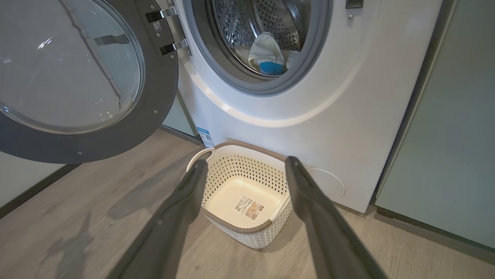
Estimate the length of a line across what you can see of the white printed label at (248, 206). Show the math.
Physical size ~ 7.2 cm
Edges: (238, 201), (259, 213)
Size in the image = sqrt((259 - 238)**2 + (213 - 201)**2) = 24 px
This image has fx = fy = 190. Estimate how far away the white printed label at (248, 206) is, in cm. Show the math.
Depth = focal length * physical size / size in the image = 190 * 7.2 / 24 = 57.0 cm
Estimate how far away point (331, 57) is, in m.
0.298
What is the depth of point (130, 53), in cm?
41.1
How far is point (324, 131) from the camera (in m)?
0.375
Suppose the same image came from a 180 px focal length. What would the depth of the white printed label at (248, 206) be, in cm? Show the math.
Depth = focal length * physical size / size in the image = 180 * 7.2 / 24 = 54.0 cm
